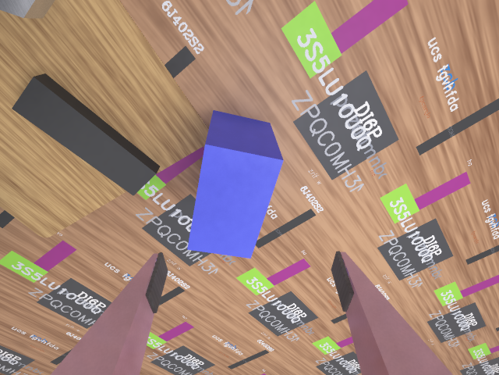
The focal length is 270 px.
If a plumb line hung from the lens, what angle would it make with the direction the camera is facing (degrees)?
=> 31°
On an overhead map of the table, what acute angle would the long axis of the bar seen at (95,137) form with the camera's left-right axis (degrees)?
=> 48°
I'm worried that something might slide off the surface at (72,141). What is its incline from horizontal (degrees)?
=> 0°
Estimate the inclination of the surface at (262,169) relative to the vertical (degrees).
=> 90°
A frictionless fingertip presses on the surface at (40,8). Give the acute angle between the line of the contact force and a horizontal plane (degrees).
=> 0°
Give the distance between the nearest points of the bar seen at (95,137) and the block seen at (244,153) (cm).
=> 3.8 cm
